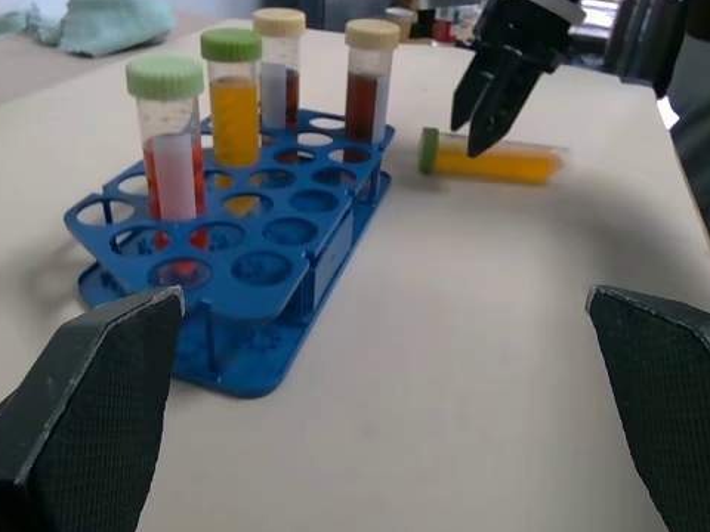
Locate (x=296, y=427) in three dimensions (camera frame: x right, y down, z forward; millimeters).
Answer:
(-24, 66, 239)

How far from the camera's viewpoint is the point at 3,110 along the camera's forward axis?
51.2cm

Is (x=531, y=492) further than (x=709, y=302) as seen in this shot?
No

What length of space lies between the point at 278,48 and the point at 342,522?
0.293 m

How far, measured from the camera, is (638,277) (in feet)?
1.188

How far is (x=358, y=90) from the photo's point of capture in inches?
14.84

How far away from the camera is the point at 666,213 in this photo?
43.7 centimetres

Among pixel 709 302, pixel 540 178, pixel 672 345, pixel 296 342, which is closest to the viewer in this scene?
pixel 672 345

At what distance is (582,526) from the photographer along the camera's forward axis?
0.701ft

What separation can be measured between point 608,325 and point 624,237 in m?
0.337

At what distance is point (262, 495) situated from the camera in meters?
0.211

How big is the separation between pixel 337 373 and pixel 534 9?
27.6 centimetres

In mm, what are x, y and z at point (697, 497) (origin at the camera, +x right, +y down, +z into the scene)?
(42, 29, 73)

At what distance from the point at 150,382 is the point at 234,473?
0.147 metres

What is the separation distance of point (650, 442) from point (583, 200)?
0.388 m

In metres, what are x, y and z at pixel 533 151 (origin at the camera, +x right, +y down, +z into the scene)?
(0.139, -0.089, 0.457)

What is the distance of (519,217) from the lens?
1.344 feet

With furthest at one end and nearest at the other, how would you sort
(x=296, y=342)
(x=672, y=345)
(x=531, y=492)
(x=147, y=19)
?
1. (x=147, y=19)
2. (x=296, y=342)
3. (x=531, y=492)
4. (x=672, y=345)

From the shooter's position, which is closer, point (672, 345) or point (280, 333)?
point (672, 345)

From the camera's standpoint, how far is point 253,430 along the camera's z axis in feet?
0.775

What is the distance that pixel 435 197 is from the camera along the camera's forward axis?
1.399ft

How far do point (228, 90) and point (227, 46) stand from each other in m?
0.025

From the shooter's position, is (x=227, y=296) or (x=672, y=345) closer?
(x=672, y=345)
